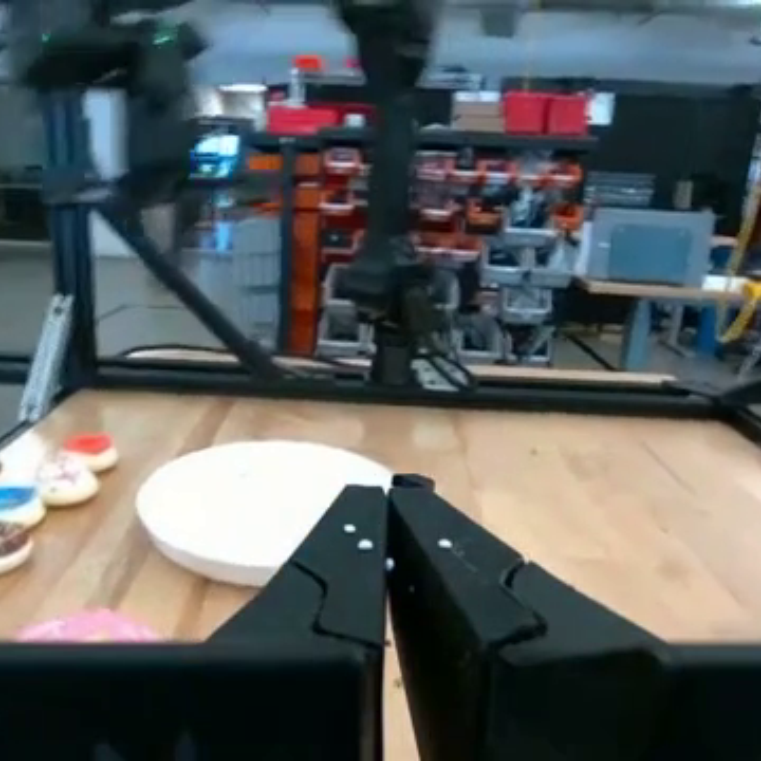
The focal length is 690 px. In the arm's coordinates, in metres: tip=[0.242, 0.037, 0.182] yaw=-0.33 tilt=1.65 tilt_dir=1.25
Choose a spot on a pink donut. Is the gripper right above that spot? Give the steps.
Pink donut: pixel (98, 624)
Where the gripper would land: below the picture
Error right in the picture ≈ -0.119 m
Error up in the picture ≈ 0.195 m
Picture right, in the arm's axes = (cos(yaw), sin(yaw)) = (cos(-0.33), sin(-0.33)) = (0.946, -0.324)
Picture up, in the arm's axes = (-sin(yaw), cos(yaw)) = (0.324, 0.946)
Move = error right × picture right + error up × picture up = -0.119 × (0.946, -0.324) + 0.195 × (0.324, 0.946) = (-0.049, 0.223) m
New position = tip + move = (0.242, 0.037) + (-0.049, 0.223) = (0.193, 0.260) m
Length of the move = √((-0.049)² + 0.223²) = 0.228 m
Lined up (within 0.02 m)? 0.228 ≥ 0.02, so no
